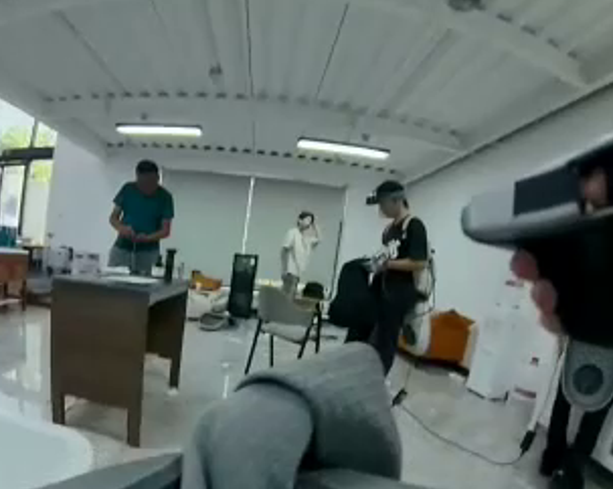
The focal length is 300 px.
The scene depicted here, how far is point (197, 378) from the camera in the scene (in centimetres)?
208.9

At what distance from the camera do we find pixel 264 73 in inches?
131.27

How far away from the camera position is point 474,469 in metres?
1.457

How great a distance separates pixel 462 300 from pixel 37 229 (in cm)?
745.4

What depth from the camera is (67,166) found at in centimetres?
491.4

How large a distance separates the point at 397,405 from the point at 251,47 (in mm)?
3489

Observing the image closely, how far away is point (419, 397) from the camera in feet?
8.568

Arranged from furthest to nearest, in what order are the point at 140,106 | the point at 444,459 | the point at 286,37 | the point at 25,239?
1. the point at 25,239
2. the point at 140,106
3. the point at 286,37
4. the point at 444,459

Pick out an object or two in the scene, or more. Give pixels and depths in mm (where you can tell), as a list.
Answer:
- brown desk (114, 342): 1069 mm
- cloth (261, 465)

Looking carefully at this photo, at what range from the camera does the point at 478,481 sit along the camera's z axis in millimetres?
1335

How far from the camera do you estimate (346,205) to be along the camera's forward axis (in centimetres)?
579.7

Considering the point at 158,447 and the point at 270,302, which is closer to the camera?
the point at 158,447

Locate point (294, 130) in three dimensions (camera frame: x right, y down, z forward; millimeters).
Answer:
(-141, -1734, 4709)

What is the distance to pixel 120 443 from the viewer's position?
1057 millimetres

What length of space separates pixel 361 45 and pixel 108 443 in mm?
3569

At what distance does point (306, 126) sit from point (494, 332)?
3482 mm

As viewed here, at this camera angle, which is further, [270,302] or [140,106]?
[140,106]

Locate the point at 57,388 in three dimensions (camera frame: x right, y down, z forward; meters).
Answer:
(-1.122, 0.640, 1.002)
